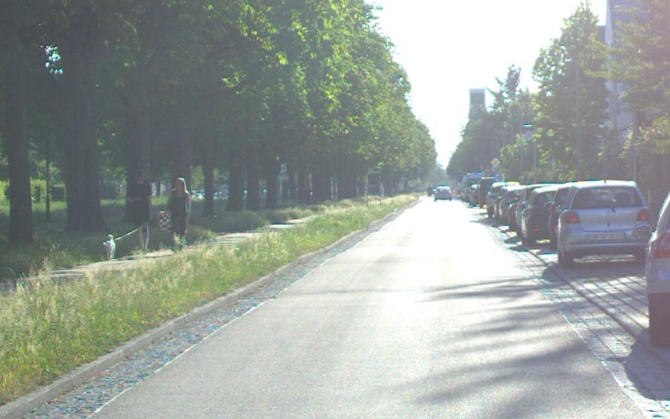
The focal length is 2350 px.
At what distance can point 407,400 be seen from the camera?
54.6 ft

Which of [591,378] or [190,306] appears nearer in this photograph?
[591,378]

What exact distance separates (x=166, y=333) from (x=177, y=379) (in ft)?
15.8

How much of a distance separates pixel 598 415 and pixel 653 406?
0.89 metres

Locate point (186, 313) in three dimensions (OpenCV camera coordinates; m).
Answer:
(-1.65, 1.14, 26.16)

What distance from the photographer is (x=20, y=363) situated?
60.4 ft

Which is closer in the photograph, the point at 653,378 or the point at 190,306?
the point at 653,378

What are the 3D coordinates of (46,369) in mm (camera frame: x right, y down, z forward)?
(-2184, 1212, 17938)

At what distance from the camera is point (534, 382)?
59.4ft

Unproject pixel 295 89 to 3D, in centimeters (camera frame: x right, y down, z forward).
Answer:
(-130, -396, 7823)

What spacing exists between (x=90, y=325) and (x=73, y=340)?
155 cm

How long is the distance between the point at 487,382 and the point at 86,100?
41.7 meters

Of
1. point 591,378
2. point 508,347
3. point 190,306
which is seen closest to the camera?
point 591,378

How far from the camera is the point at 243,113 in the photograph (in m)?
79.1

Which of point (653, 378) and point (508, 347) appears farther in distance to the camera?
point (508, 347)

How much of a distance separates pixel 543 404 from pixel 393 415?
1318 mm

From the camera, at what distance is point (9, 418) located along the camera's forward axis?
15.5 metres

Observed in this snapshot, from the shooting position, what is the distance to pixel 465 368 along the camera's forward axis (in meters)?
19.2

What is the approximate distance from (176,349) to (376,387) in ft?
16.9

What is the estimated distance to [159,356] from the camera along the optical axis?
2158 cm

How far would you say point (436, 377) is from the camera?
60.7 ft

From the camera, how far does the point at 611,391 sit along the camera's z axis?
17.4m

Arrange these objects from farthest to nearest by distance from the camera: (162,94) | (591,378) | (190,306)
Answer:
(162,94) > (190,306) > (591,378)
